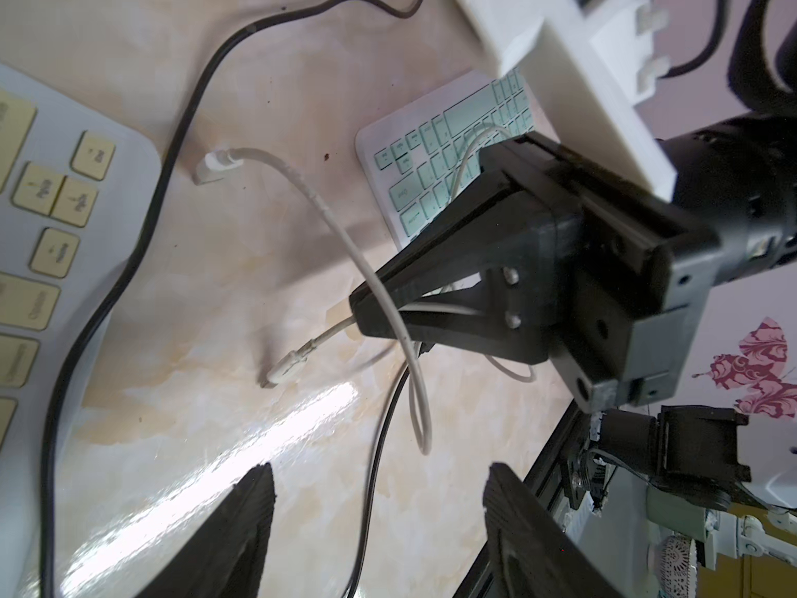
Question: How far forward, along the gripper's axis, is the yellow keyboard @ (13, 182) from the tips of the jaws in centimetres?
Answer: 4.8 cm.

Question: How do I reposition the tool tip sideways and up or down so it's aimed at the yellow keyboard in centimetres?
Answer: 11.2 cm to the left, 6.7 cm up.

